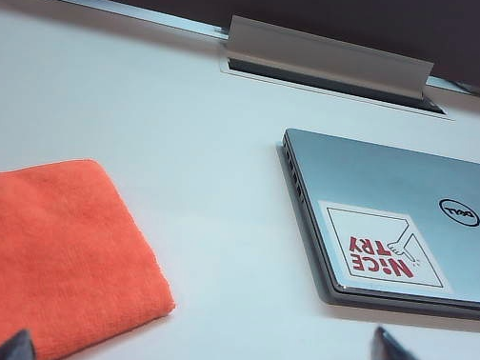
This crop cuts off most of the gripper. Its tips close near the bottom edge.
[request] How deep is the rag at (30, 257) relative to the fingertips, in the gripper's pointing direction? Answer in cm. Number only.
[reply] 13.9
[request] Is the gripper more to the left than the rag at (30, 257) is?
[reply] No.
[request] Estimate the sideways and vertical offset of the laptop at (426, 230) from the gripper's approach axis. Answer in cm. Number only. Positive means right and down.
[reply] [+17.0, +15.3]
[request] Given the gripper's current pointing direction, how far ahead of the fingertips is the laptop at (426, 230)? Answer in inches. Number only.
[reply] 9.9
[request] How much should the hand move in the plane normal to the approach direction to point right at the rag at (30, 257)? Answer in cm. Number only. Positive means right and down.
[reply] [-12.1, +9.3]
